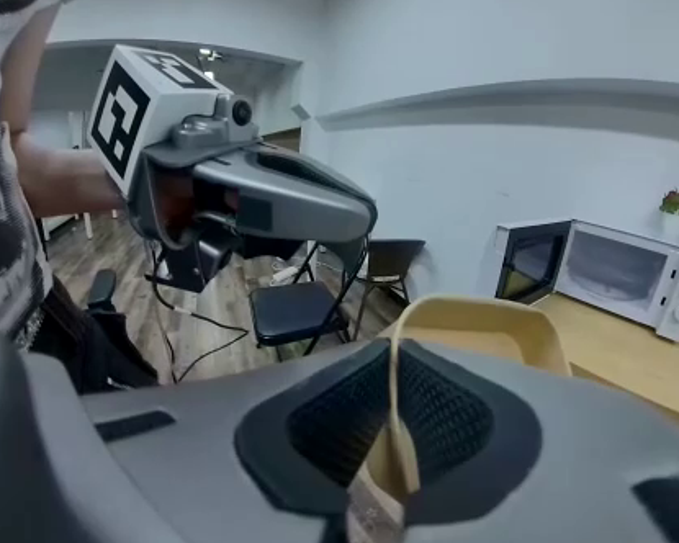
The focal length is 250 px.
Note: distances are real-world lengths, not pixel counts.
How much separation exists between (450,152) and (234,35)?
8.946 feet

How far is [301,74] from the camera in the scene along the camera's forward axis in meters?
2.435

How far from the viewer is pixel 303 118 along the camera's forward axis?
2.816 metres

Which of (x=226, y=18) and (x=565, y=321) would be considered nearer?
(x=565, y=321)

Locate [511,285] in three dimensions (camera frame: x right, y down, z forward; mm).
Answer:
(408, 50, 510)

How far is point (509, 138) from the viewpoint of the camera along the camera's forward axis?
878 millimetres

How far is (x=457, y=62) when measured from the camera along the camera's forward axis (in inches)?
34.13

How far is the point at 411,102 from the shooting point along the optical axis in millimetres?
1345

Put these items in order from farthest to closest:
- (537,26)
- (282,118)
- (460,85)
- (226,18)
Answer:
(282,118)
(226,18)
(460,85)
(537,26)

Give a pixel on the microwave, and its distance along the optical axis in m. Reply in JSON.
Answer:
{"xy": [620, 270], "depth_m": 0.550}

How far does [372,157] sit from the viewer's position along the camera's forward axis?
1.965 m

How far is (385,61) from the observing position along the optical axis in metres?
1.349

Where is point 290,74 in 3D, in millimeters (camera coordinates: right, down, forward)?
(-800, -2614, 2739)

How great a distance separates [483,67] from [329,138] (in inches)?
85.52

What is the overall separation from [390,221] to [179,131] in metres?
1.854

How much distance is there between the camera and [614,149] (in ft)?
1.598

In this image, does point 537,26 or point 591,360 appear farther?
point 537,26

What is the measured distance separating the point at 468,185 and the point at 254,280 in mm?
1922
